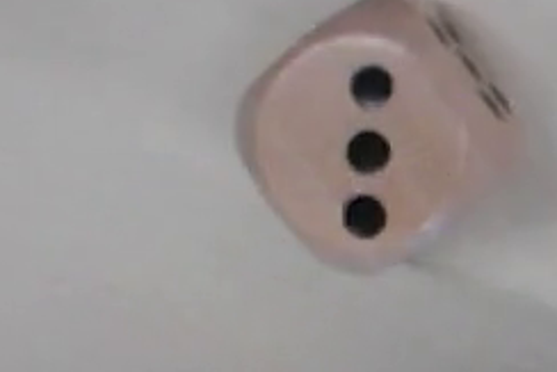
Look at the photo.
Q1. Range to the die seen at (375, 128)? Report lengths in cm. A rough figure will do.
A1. Its depth is about 14 cm.

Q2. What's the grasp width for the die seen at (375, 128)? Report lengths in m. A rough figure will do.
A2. I'd put it at 0.03 m.

